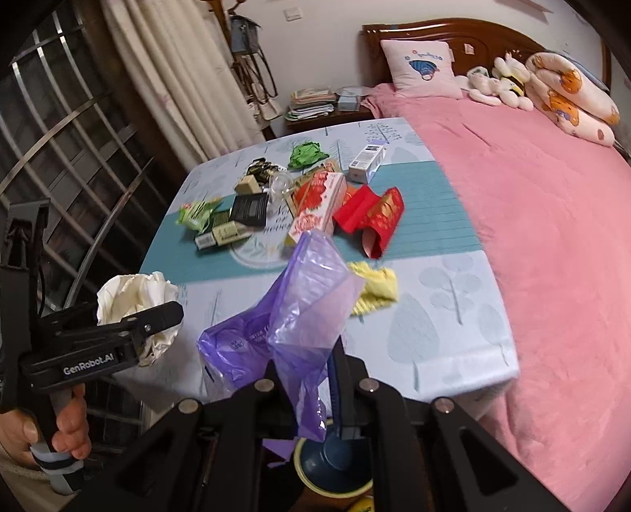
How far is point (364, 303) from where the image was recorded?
28.2 centimetres

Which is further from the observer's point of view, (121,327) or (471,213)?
(471,213)

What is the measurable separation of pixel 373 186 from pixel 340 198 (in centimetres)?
8.4

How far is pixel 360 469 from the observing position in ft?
1.925

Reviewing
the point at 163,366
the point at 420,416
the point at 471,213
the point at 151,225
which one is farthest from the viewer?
the point at 151,225

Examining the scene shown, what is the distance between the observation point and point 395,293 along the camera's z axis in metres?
0.261

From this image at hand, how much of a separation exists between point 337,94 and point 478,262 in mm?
1218

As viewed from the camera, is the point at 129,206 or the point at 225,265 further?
the point at 129,206

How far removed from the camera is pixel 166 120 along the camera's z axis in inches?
25.48

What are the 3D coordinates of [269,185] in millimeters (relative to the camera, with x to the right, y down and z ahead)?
(-83, -128, 430)

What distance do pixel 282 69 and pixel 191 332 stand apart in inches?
58.45

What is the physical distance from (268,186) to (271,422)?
1.361 ft

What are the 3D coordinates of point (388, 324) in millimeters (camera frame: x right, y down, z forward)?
(83, 77, 264)

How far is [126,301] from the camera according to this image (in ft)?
0.572

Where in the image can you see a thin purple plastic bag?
[298,313]

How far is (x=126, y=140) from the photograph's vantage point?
2.087 ft

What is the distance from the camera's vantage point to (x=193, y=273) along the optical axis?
39.9cm

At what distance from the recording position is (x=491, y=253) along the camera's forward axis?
42.0cm
